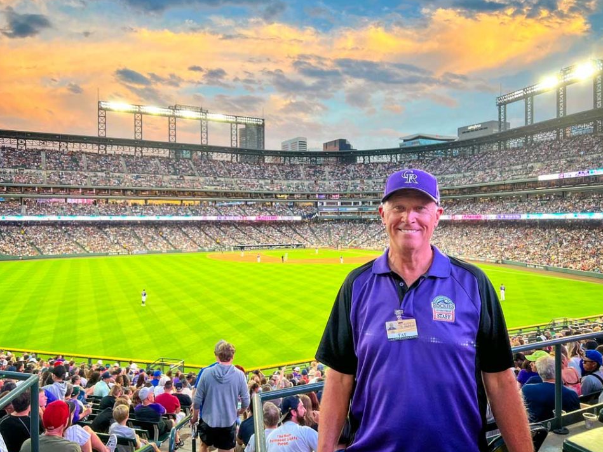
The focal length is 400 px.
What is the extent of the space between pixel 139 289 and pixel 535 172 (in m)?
61.9

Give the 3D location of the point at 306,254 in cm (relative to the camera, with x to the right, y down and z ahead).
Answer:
(79, 455, 6501)

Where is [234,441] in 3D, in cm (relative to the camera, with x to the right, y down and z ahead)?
(-113, 366, 687)

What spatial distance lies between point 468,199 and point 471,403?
8294 centimetres

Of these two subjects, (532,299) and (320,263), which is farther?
(320,263)

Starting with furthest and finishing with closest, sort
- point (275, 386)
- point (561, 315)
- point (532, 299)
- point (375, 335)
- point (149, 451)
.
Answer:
point (532, 299), point (561, 315), point (275, 386), point (149, 451), point (375, 335)

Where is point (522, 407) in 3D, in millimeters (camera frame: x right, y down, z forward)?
(1387, 1139, 2580)

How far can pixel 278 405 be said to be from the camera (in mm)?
8323

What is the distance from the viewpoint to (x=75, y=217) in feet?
228

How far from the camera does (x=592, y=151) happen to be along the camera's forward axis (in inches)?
2368

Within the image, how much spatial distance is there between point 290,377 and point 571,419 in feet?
30.6

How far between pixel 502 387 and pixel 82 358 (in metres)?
19.2

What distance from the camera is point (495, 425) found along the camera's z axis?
2831mm

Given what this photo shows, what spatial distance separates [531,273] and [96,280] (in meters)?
44.4

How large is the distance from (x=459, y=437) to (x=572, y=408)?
4455mm

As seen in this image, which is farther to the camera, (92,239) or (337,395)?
(92,239)

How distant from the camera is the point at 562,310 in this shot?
27.1 m

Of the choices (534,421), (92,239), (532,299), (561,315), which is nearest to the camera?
(534,421)

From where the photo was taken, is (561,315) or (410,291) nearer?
(410,291)

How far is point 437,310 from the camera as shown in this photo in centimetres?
260

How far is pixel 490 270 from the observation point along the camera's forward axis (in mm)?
46044

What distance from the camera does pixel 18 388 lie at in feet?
11.8

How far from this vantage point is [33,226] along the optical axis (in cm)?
6613
